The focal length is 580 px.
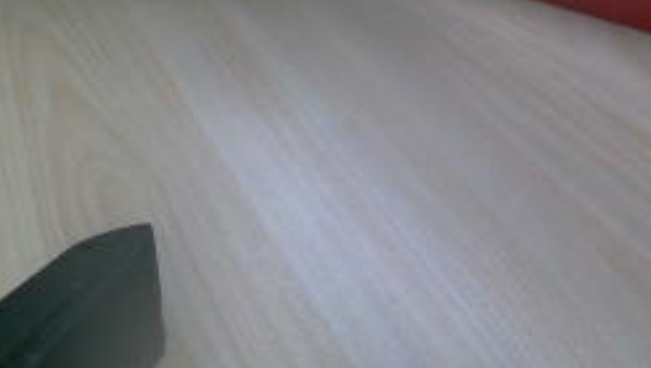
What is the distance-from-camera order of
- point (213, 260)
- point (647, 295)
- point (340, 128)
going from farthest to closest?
1. point (340, 128)
2. point (213, 260)
3. point (647, 295)

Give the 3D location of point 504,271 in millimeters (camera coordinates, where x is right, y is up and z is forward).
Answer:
(48, -24, 151)

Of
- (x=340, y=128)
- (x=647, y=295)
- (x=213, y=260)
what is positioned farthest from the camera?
(x=340, y=128)

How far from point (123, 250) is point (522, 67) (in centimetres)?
15.7

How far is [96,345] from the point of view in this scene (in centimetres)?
7.2

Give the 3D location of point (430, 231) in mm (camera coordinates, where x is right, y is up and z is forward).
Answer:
(30, -14, 161)

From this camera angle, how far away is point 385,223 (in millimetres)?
165

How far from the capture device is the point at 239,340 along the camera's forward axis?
0.149m

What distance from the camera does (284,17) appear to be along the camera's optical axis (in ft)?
0.740

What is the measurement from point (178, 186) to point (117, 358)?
108 mm

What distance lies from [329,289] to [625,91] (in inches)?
4.66

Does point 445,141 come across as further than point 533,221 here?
Yes

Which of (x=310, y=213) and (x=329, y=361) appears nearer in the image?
(x=329, y=361)

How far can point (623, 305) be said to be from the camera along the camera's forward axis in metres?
0.141

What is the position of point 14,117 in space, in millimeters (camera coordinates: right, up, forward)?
(-107, 23, 209)

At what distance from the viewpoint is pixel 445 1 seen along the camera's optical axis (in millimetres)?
221

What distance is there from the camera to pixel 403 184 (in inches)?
6.78

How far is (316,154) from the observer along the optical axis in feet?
0.599

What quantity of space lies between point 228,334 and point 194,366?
0.011m

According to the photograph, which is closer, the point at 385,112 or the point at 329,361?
the point at 329,361

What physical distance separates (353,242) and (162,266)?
54 mm

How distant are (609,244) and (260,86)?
12.4cm

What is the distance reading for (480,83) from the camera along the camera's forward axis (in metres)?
0.193
